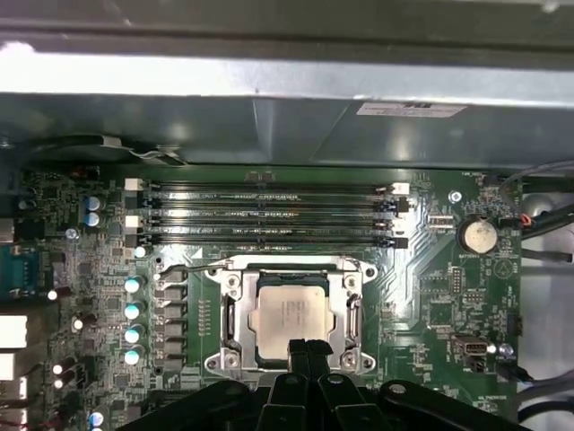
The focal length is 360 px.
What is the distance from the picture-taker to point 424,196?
216mm

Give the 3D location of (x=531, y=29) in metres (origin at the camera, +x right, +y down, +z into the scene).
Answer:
(0.044, -0.034, 0.063)

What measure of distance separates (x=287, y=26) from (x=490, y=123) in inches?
3.50

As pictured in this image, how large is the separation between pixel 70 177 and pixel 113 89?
0.172m

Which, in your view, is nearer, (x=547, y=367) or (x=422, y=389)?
(x=422, y=389)

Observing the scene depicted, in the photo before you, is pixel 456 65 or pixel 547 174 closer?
pixel 456 65

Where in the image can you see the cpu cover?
[289,269]

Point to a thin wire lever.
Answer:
(183,268)

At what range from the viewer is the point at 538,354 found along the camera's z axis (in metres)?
0.235

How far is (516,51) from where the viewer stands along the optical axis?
6.4 centimetres

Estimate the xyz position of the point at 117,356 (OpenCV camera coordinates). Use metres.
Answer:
(-0.099, 0.082, 0.210)

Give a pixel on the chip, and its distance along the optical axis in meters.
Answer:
(292,309), 0.205 meters

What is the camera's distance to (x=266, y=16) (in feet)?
0.201

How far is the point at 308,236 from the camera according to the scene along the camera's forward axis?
212 mm

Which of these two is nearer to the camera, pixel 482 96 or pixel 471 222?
pixel 482 96

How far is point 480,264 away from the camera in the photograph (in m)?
0.218

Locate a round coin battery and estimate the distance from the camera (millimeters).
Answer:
(476, 236), 212 millimeters

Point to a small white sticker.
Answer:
[411,108]

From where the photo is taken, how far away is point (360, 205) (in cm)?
21.2

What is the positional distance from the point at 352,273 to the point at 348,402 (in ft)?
0.369

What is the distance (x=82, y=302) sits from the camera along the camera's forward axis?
0.208 m

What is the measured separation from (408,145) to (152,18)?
12.3cm
